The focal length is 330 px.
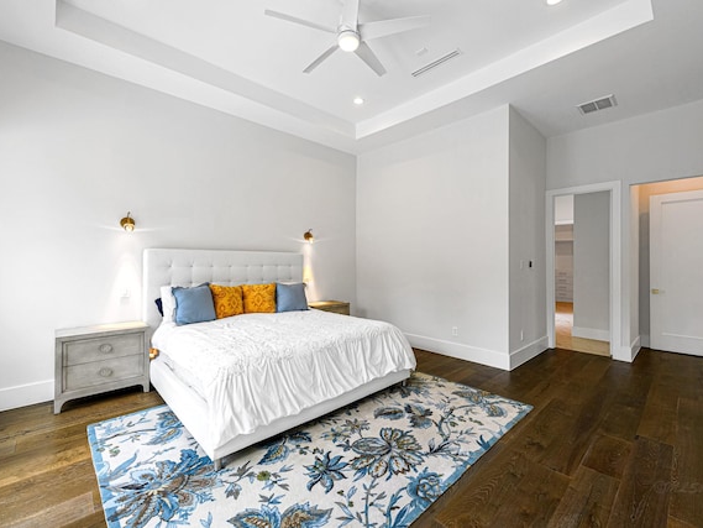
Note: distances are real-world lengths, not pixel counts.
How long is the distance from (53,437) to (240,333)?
148cm

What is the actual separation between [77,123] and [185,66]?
3.86ft

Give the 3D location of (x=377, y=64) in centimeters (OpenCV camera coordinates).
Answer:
(25, -187, 314)

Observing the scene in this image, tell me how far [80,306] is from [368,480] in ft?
10.4

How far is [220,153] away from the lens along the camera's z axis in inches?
169

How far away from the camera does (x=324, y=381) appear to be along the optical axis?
103 inches

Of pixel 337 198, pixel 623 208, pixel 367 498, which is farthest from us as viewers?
pixel 337 198

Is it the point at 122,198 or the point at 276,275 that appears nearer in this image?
the point at 122,198

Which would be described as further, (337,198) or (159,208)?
(337,198)

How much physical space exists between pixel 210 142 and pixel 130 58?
3.75 feet

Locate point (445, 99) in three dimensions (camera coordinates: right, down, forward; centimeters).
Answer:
(112, -195, 394)

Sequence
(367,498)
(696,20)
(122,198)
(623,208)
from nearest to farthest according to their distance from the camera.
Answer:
(367,498)
(696,20)
(122,198)
(623,208)

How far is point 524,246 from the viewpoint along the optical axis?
169 inches

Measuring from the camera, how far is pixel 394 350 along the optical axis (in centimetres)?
315

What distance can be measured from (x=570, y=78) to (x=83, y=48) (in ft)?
15.1

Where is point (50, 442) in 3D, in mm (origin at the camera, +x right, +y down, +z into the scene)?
(-2174, 1288, 2491)

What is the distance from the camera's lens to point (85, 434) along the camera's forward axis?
8.51 feet

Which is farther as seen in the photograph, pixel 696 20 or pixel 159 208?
pixel 159 208

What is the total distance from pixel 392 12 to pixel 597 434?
148 inches

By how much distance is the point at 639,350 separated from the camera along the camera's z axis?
463 centimetres

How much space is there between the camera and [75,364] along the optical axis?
2977mm

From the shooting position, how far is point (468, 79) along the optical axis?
370 cm

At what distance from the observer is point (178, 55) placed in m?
3.41
